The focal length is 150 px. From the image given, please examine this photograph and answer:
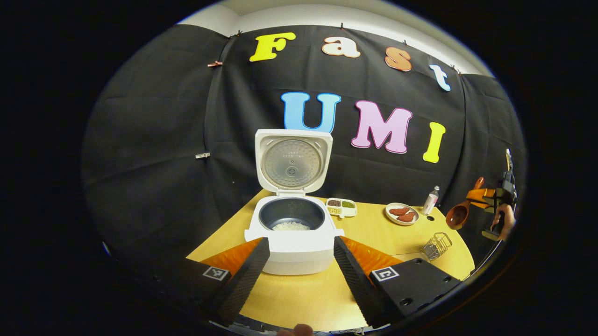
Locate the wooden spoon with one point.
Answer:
(459,213)

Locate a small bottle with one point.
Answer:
[431,200]

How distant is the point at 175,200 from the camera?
0.65 metres

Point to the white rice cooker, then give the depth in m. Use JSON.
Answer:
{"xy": [293, 240], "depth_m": 0.288}

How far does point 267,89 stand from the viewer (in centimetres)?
72.0

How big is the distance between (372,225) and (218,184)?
979 mm

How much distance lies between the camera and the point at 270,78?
0.69 meters

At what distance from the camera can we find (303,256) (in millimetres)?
273

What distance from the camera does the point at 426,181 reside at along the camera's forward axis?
749mm

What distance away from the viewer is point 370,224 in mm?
607

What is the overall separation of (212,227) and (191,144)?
0.73 m

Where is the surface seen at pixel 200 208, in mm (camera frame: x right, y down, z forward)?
(-700, 287, 841)

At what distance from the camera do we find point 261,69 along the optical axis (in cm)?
67.4

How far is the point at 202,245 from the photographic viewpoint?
0.38 m

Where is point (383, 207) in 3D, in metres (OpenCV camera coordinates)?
(0.487, 0.233, 0.759)

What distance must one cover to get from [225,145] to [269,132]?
59.2 centimetres

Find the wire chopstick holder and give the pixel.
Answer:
[437, 245]

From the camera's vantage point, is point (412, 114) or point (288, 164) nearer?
point (288, 164)

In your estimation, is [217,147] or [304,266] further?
[217,147]

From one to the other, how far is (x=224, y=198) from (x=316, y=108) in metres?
0.90

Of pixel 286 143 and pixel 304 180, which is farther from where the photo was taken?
pixel 304 180
